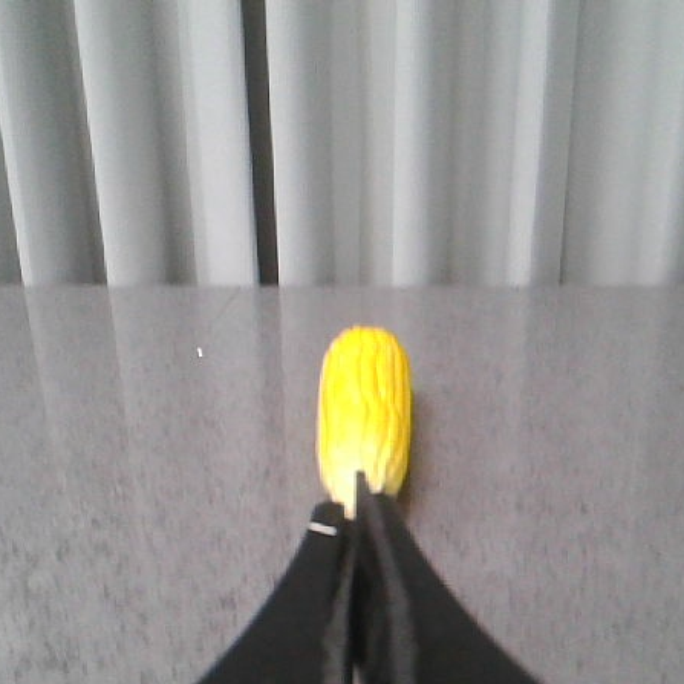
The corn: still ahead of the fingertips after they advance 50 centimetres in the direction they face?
No
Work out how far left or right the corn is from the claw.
Right: 0.6 centimetres
